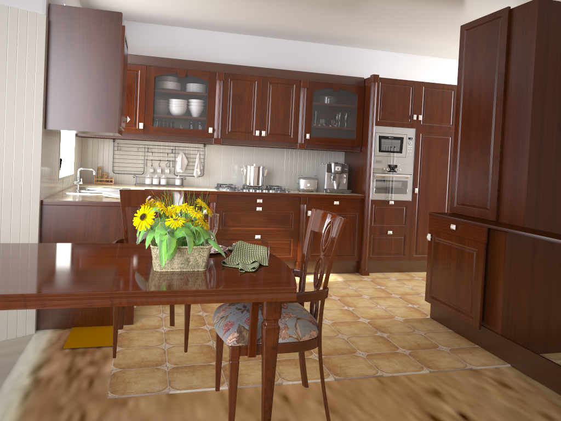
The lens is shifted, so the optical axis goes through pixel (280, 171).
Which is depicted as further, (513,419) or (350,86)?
(350,86)

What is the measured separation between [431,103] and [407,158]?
637 millimetres

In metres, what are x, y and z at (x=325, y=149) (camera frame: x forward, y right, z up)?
(4.98, 0.46, 0.22)

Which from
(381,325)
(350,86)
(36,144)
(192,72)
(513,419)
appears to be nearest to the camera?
(513,419)

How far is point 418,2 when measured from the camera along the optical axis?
387 cm

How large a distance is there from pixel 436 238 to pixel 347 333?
959mm

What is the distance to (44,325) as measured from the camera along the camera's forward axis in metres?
3.05

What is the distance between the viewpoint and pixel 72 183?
4.28 meters

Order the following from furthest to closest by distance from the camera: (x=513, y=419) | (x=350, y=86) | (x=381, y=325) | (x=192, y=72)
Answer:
(x=350, y=86) → (x=192, y=72) → (x=381, y=325) → (x=513, y=419)

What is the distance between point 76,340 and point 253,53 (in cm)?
337

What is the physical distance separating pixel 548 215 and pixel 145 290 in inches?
103

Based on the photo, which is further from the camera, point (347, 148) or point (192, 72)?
point (347, 148)

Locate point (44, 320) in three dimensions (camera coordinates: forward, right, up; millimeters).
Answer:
(3050, -1489, -936)

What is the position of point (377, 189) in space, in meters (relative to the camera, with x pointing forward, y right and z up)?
(5.01, 1.01, -0.18)

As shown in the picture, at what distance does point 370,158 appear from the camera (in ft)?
16.1

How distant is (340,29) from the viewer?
4.79m

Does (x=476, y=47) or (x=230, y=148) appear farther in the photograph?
(x=230, y=148)

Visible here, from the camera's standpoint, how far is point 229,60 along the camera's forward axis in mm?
5131

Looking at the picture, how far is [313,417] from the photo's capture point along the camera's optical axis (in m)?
2.17

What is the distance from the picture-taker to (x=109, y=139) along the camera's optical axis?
15.9 ft

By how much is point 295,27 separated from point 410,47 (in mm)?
1425

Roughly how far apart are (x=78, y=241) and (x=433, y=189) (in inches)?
142

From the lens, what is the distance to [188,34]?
5.01 m
